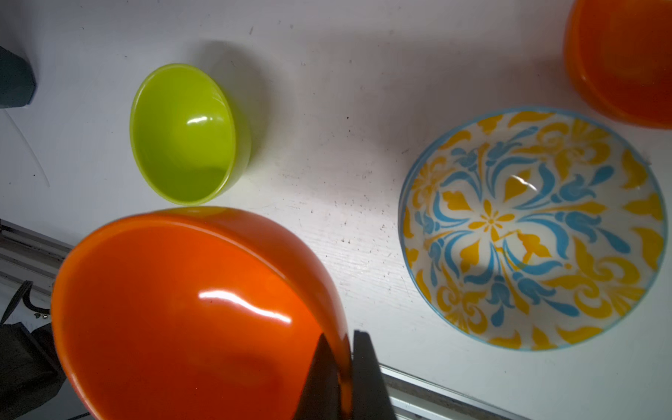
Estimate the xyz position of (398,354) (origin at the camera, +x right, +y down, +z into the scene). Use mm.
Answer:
(65, 139, 259)

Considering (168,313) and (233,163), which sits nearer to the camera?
(168,313)

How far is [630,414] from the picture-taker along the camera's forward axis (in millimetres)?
213

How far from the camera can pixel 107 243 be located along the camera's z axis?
0.08 m

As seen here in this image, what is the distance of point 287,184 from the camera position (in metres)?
0.26

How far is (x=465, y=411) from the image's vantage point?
253mm

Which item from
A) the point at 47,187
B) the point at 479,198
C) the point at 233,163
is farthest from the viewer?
the point at 47,187

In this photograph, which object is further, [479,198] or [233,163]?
[233,163]

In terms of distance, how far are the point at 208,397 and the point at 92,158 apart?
1.167 ft

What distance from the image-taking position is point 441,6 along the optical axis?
0.20m

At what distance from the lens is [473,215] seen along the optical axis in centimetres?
17.6

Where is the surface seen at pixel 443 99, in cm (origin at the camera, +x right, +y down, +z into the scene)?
(9.2, -8.8, 21.1)

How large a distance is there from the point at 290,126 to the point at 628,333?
338mm

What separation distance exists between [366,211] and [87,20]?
15.06 inches

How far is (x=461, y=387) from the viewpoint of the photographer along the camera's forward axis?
24.8 cm

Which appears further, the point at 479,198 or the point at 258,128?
the point at 258,128

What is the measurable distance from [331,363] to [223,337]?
7.1 centimetres

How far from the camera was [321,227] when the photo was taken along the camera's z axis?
259 millimetres

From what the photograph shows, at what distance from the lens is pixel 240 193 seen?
0.907 ft

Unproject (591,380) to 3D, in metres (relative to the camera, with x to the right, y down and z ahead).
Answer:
(0.224, 0.139, 0.216)

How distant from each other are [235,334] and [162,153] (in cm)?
19.2

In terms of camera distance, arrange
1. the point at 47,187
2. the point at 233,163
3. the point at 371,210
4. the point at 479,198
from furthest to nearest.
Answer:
the point at 47,187
the point at 371,210
the point at 233,163
the point at 479,198

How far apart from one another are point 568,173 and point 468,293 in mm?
89
